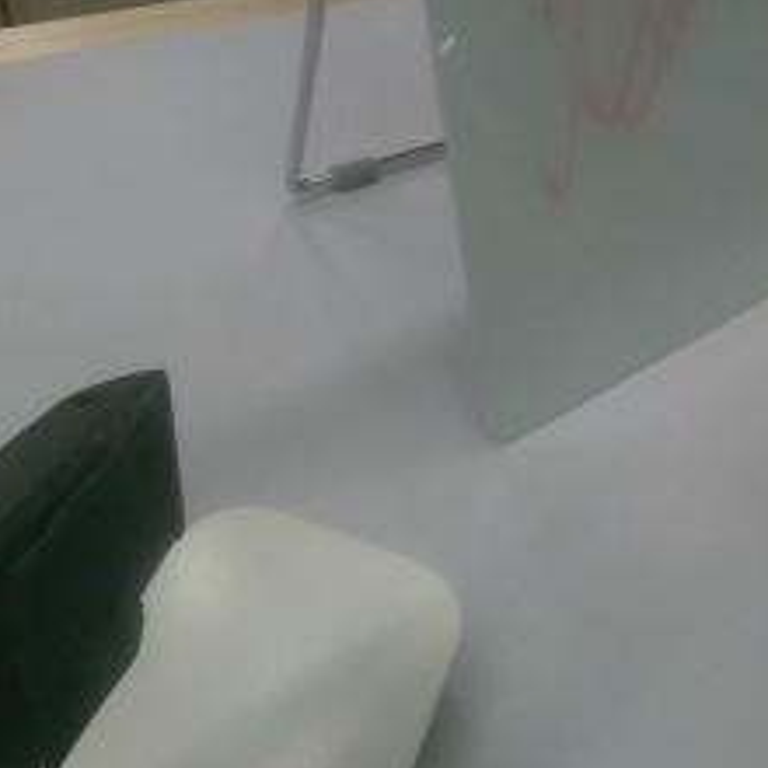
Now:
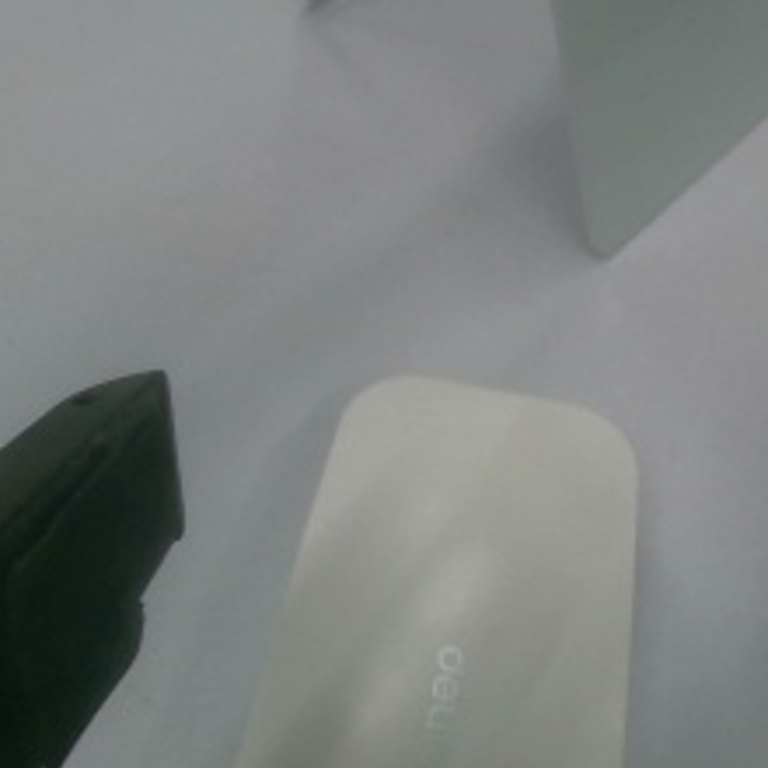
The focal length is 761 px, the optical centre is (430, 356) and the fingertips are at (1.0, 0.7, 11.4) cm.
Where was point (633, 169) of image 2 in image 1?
[535, 365]
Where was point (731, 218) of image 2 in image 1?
[633, 428]
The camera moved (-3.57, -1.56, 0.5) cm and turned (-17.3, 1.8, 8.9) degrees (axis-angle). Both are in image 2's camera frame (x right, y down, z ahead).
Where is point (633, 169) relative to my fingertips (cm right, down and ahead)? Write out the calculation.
Match in image 1: (535, 365)
Lens distortion: small
With the camera's turn undone = (535, 365) rotated by (17.3, -1.8, -8.9) degrees = (497, 115)
Shift in x = 497 - 633 = -136 px
Pixels from centre = 497 - 430 = 67 px
Depth = (focal length * move right - pixels from centre * move ahead) / shift = (761 * (-3.57) - 67 * 0.5) / (-136) = (-2716.77 - 33.5) / (-136) = -2750.27 / (-136) = 20.2 cm
Right of the camera = (x - centre x) * depth / focal length = (633 - 430) * 20.2 / 761 = 5.4 cm
Down from the camera = (y - centre y) * depth / focal length = (169 - 356) * 20.2 / 761 = -5.0 cm
Offset = (right, down, depth) - fingertips = (5.4, -5.0, 20.2) - (1.0, 0.7, 11.4) = (4.4, -5.7, 8.8) cm
Between the fingers? no
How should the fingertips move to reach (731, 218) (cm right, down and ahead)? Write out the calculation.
Match in image 1: (633, 428)
Lens distortion: small
With the camera's turn undone = (633, 428) rotated by (17.3, -1.8, -8.9) degrees = (603, 166)
Shift in x = 603 - 731 = -128 px
Pixels from centre = 603 - 430 = 173 px
Depth = (focal length * move right - pixels from centre * move ahead) / shift = (761 * (-3.57) - 173 * 0.5) / (-128) = (-2716.77 - 86.5) / (-128) = -2803.27 / (-128) = 21.9 cm
Right of the camera = (x - centre x) * depth / focal length = (731 - 430) * 21.9 / 761 = 8.7 cm
Down from the camera = (y - centre y) * depth / focal length = (218 - 356) * 21.9 / 761 = -4.0 cm
Offset = (right, down, depth) - fingertips = (8.7, -4.0, 21.9) - (1.0, 0.7, 11.4) = (7.7, -4.7, 10.5) cm
Between the fingers? no
